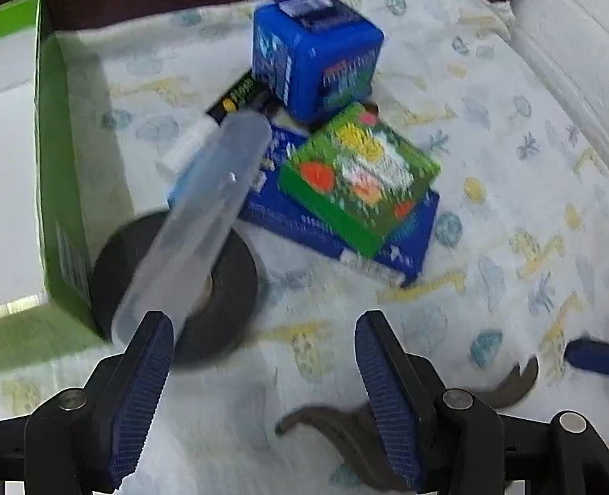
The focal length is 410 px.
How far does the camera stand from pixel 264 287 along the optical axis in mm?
200

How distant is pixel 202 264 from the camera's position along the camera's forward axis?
0.176m

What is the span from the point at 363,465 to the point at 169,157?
182 mm

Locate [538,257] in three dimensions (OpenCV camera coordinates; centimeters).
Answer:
(14.9, 0.9, 23.2)

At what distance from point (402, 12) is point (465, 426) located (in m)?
0.328

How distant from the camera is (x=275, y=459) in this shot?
0.165 meters

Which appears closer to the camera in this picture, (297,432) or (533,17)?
(297,432)

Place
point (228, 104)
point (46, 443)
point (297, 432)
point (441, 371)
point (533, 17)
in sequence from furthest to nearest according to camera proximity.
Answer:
1. point (533, 17)
2. point (228, 104)
3. point (441, 371)
4. point (297, 432)
5. point (46, 443)

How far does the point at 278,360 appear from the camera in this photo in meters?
0.185

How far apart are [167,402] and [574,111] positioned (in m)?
0.460

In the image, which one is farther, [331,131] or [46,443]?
[331,131]

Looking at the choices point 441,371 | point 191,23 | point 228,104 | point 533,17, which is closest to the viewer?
point 441,371

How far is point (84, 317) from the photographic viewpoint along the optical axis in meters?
0.148

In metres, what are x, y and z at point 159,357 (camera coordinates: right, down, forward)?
(-0.039, 0.030, 0.104)

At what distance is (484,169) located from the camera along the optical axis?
25.7 centimetres

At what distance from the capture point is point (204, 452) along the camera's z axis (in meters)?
0.161

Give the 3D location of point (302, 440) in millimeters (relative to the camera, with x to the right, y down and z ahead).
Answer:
(1, 86, 170)

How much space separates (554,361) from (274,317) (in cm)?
16.3

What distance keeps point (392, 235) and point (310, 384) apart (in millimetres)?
82

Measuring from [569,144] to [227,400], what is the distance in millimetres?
318

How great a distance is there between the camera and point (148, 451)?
0.156m

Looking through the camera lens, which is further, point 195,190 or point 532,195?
point 532,195

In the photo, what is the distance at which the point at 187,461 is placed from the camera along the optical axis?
158 mm
